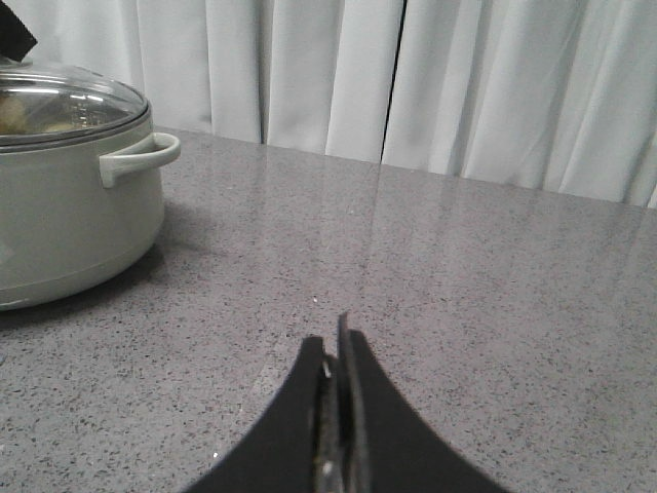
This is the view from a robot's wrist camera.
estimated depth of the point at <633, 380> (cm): 38.7
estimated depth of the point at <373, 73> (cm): 74.3
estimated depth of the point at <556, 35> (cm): 66.4
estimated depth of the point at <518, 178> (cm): 75.9
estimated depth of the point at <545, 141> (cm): 72.7
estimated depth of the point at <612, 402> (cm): 36.3
